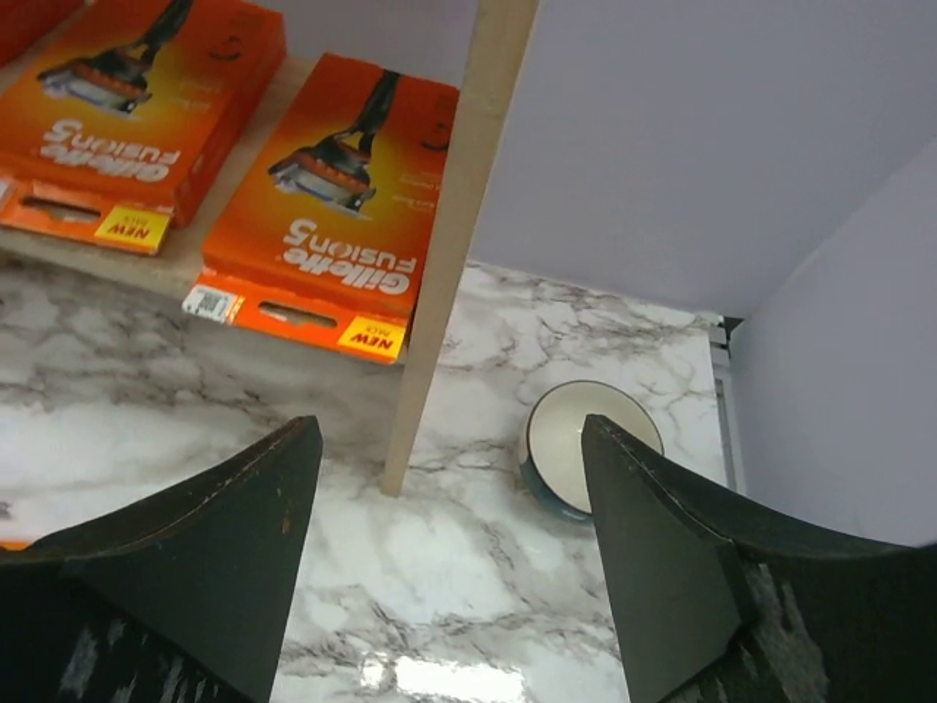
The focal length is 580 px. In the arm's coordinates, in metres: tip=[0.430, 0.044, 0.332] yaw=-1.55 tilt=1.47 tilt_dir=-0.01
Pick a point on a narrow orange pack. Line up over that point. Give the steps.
Narrow orange pack: at (314, 252)
Spot straight below the gripper: (373, 628)
Gap right in the image: about -0.052 m
Gap up in the image: about 0.124 m
Image right, in the arm's axes = (cos(yaw), sin(yaw)) = (cos(-1.55), sin(-1.55)) = (0.021, -1.000)
Image up, in the arm's axes = (-sin(yaw), cos(yaw)) = (1.000, 0.021)
Move = gap right * image right + gap up * image up = -0.052 * (0.021, -1.000) + 0.124 * (1.000, 0.021) = (0.123, 0.055) m
Target = tip + move = (0.430, 0.044) + (0.123, 0.055) = (0.553, 0.099) m
Length of the move = sqrt(0.123^2 + 0.055^2) = 0.135 m
Lined up before moving (within 0.02 m)? 0.135 >= 0.02, so no
